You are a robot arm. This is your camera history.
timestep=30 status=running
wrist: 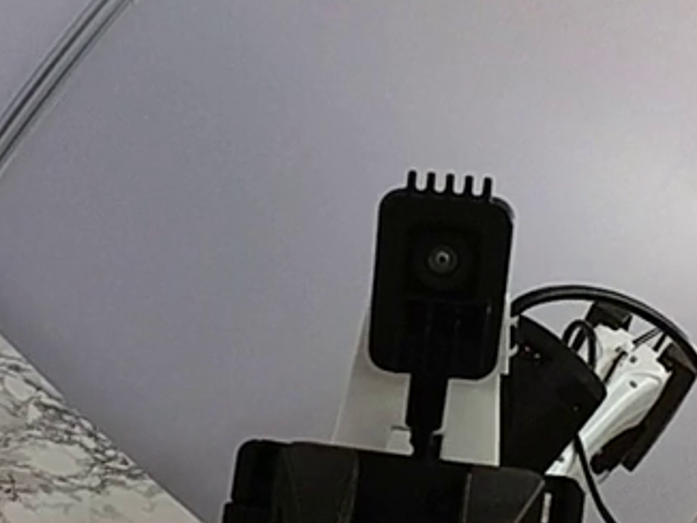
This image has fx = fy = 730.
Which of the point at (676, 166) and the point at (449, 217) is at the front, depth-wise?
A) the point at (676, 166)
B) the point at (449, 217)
B

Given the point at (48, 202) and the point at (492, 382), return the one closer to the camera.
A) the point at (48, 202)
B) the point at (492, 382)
B

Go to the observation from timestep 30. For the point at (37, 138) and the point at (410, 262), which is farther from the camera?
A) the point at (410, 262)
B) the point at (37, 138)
B

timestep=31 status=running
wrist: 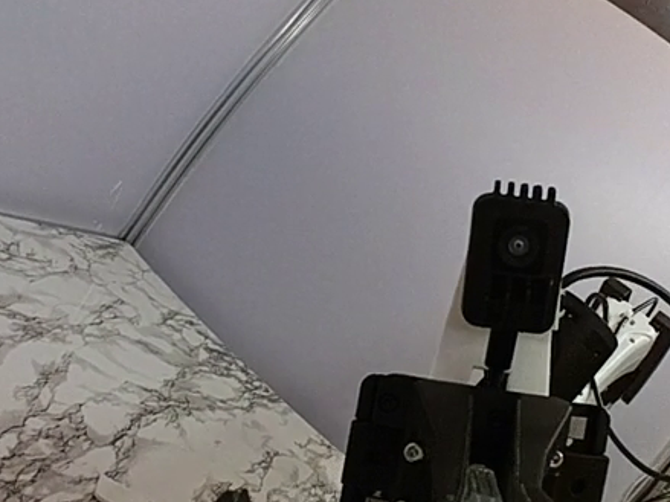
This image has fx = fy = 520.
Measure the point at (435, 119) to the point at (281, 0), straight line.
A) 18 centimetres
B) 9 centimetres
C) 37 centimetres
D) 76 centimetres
C

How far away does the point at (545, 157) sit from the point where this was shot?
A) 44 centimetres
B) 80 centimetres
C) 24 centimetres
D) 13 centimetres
B

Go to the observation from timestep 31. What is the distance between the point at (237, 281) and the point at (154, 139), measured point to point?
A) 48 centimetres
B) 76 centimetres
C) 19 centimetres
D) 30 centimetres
D

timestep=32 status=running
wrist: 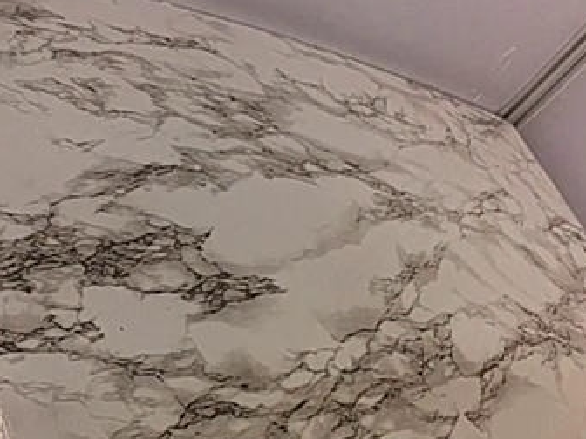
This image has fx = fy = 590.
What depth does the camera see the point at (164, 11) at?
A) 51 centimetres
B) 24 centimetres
A

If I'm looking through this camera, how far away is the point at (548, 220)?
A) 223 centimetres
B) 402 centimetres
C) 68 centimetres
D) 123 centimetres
C

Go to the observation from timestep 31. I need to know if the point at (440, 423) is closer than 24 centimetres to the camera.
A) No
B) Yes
B

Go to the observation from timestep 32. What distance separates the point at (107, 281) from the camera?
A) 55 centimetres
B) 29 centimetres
B

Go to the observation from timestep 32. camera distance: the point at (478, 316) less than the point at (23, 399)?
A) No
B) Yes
A

